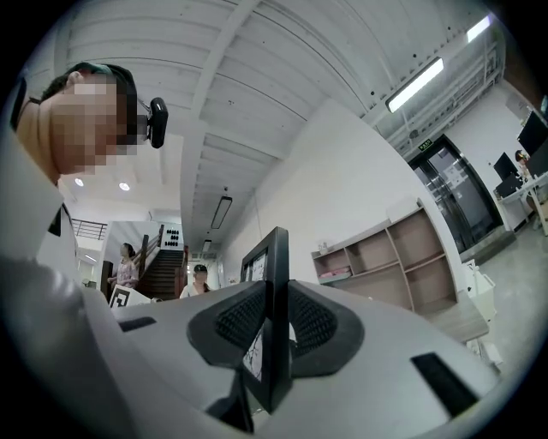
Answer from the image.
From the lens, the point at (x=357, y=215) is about 884mm away.
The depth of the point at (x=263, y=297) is 98mm.
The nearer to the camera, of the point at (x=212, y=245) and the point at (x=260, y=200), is the point at (x=260, y=200).
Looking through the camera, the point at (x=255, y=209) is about 2258mm away.
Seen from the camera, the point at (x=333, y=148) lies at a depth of 1108mm.
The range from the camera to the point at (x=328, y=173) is 1144mm.
